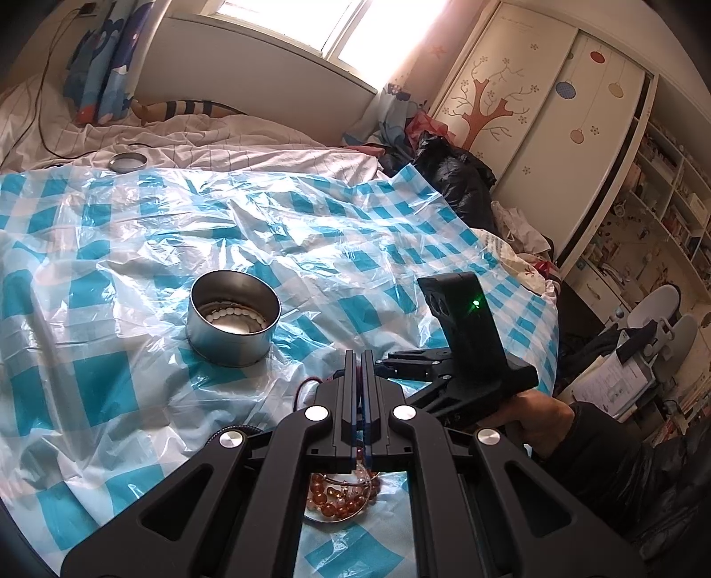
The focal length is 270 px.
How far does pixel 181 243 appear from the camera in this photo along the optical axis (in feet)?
1.066

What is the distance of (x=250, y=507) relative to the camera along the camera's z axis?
41 mm

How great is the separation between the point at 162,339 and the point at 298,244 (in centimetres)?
30.8

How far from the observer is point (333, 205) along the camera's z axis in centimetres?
68.8

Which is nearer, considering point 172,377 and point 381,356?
point 172,377

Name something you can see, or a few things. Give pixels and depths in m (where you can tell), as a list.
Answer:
- wardrobe (533,111): 1.164 m
- black bag (453,178): 0.963 m
- small metal lid (127,162)

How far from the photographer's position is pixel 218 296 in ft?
0.957

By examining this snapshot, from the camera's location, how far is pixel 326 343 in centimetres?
31.5

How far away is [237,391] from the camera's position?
0.218 m

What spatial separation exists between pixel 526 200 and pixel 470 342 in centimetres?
164.1

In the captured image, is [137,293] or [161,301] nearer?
[137,293]

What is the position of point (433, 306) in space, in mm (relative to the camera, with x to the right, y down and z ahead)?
(69, 14, 230)

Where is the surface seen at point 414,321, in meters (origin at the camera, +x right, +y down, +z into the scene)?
(0.102, 0.052, 0.449)

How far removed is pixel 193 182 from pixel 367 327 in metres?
0.478

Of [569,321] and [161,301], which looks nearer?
[161,301]

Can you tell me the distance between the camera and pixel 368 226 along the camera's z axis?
681 mm

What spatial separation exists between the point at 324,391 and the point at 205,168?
0.693 m

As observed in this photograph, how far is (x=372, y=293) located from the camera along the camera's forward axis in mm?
435
